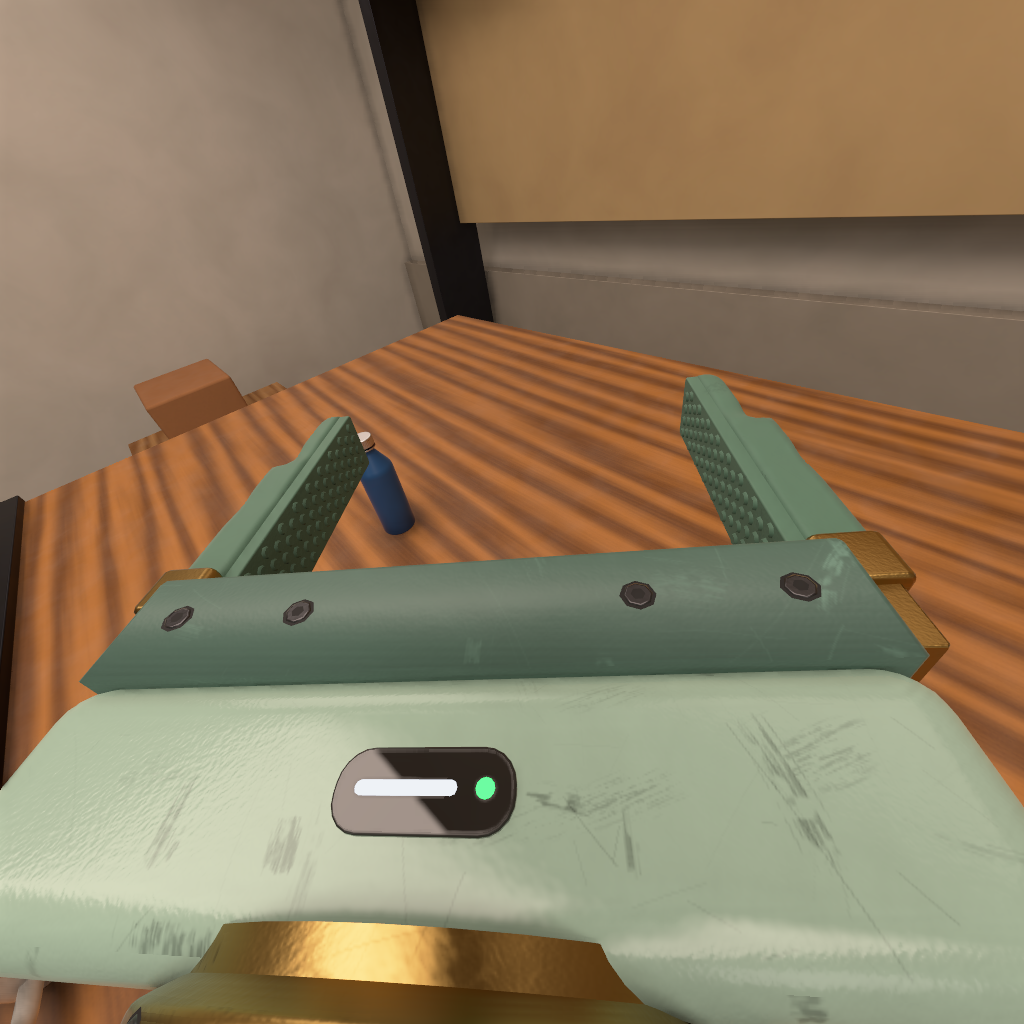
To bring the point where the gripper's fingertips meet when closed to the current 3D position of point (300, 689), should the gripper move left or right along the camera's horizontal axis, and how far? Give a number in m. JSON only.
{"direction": "left", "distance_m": 0.028}

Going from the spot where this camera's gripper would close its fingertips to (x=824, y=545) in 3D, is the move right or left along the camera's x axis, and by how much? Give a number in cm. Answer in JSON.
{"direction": "right", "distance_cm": 4.4}

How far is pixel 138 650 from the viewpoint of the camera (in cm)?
6.5

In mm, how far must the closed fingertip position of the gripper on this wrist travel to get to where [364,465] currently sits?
56

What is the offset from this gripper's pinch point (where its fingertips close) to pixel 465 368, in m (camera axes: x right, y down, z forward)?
(-0.096, -0.263, 0.742)

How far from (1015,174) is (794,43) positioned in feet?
1.52

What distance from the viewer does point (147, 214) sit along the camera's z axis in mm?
1678

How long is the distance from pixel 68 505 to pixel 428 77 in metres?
1.72

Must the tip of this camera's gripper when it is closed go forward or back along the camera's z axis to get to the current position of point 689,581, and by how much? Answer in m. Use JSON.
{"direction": "back", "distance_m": 0.089}

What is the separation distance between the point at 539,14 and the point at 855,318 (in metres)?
1.13

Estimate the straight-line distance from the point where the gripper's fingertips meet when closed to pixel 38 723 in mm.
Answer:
570

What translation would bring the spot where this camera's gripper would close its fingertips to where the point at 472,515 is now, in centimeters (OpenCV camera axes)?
(-4.9, 3.5, 39.0)

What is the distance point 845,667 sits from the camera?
0.05 metres

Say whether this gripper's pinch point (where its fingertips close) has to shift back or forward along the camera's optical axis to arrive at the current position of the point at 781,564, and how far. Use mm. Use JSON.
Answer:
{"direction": "back", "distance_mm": 89}

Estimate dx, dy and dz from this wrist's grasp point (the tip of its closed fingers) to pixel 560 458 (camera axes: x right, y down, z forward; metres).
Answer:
(0.066, -0.043, 0.452)

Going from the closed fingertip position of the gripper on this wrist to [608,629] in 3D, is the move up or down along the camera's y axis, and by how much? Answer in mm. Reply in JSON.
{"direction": "down", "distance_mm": 46}

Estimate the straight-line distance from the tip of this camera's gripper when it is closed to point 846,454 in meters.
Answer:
0.54

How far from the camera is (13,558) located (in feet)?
2.00

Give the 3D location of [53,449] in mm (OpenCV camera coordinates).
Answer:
(-1861, -254, 1768)

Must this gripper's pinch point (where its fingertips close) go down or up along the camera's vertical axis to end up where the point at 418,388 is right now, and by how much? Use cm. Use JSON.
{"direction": "up", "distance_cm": 21.2}
